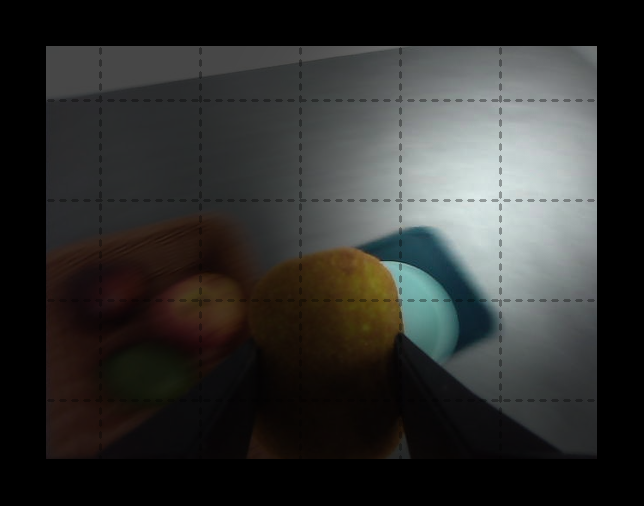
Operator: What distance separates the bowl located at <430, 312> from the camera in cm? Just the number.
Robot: 46.3
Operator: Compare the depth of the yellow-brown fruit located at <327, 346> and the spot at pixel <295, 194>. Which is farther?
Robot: spot at pixel <295, 194>
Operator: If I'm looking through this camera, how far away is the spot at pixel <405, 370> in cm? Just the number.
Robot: 10.1
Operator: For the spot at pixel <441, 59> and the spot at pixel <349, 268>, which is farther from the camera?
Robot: spot at pixel <441, 59>
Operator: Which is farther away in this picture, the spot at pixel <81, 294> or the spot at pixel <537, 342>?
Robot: spot at pixel <537, 342>
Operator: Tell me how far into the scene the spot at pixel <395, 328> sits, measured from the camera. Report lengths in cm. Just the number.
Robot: 11.5
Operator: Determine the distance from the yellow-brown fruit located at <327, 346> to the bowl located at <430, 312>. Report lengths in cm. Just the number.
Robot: 38.3
